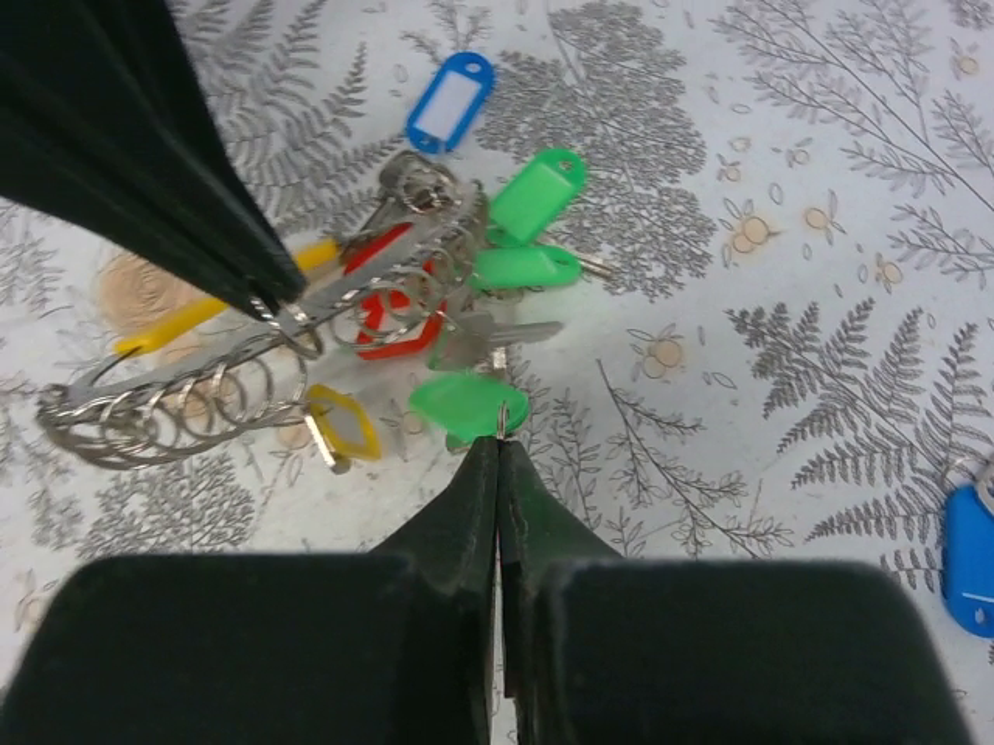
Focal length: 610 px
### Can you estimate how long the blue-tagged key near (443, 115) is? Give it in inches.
1.8 inches, roughly.

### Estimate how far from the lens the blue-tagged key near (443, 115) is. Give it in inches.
Its depth is about 9.3 inches.

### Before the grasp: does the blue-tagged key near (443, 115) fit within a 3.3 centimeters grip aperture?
Yes.

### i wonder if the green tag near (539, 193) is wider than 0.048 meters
No.

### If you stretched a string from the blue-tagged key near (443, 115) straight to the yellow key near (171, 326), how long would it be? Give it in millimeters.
That's roughly 128 millimeters.

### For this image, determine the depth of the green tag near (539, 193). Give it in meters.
The green tag near (539, 193) sits about 0.227 meters away.

